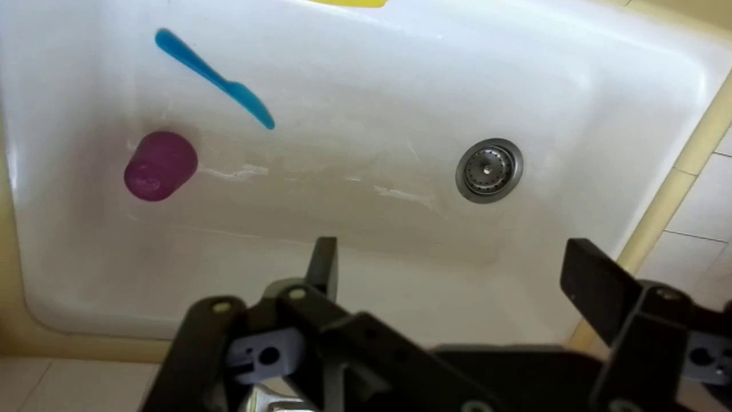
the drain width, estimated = 11 centimeters
